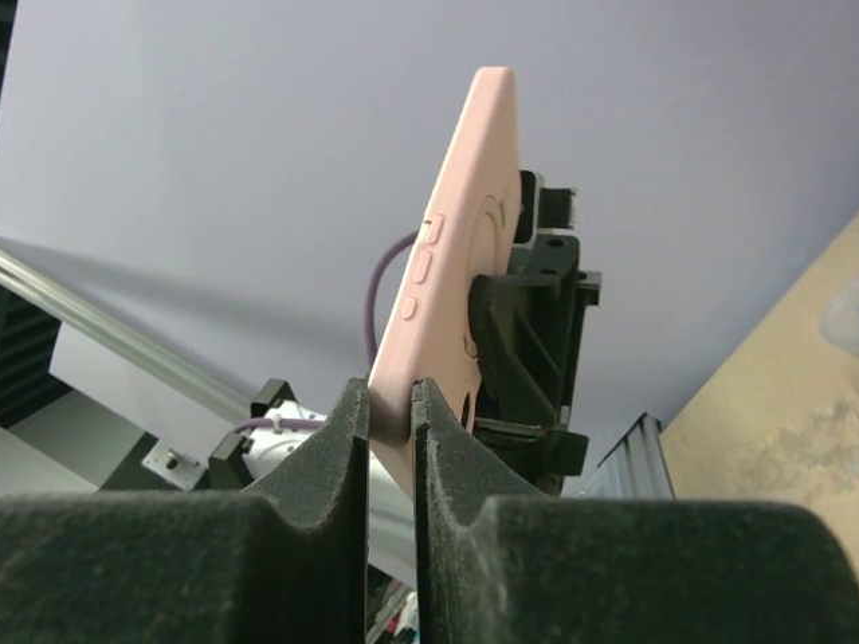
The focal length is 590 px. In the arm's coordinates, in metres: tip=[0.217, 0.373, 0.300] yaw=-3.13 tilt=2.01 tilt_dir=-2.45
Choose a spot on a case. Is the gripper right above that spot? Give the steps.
Case: at (451, 269)
Where the gripper would land: right of the image
Error right in the image ~ 0.037 m, ignoring height (the point only appears left of the landing spot because of the viewpoint)
Error up in the image ~ 0.011 m
Image right, in the arm's axes = (cos(yaw), sin(yaw)) = (cos(-3.13), sin(-3.13)) = (-1.000, -0.012)
Image up, in the arm's axes = (-sin(yaw), cos(yaw)) = (0.012, -1.000)
Move = error right * image right + error up * image up = 0.037 * (-1.000, -0.012) + 0.011 * (0.012, -1.000) = (-0.037, -0.011) m
Target = tip + move = (0.217, 0.373) + (-0.037, -0.011) = (0.180, 0.362) m
Distance to move = sqrt((-0.037)**2 + (-0.011)**2) = 0.039 m
Lined up (within 0.02 m)? 0.039 >= 0.02, so no
